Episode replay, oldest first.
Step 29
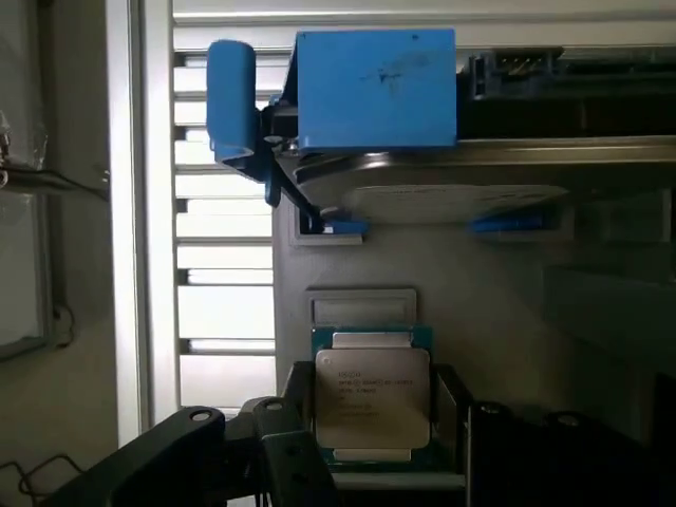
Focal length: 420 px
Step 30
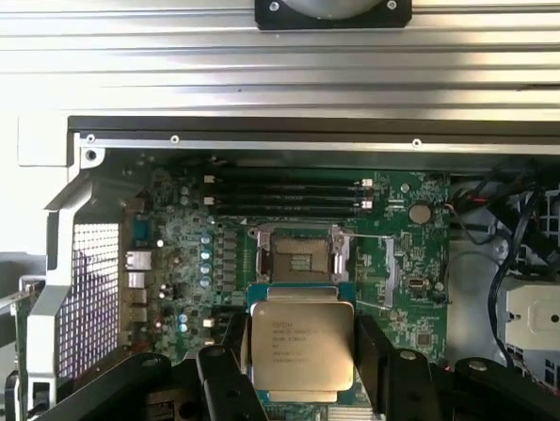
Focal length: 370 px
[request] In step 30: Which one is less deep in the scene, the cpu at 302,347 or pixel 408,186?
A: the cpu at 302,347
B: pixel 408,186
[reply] A
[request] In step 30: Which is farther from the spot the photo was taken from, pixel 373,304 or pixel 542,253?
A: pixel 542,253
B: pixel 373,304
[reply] B
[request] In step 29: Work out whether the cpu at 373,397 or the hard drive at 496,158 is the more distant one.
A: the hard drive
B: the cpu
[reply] B
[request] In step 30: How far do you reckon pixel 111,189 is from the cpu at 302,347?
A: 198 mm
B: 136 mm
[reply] A
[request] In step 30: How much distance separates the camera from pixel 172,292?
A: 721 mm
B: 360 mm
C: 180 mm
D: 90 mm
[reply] B
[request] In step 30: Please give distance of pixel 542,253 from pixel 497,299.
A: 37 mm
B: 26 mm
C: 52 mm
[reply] C
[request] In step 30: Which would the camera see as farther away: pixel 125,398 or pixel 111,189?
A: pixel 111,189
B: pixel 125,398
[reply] A
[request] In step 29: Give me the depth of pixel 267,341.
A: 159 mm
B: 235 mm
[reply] B
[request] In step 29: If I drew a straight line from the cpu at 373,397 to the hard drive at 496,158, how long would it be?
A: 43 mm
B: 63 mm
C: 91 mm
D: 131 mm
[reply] C
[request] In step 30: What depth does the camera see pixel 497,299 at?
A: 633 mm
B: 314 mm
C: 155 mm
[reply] B
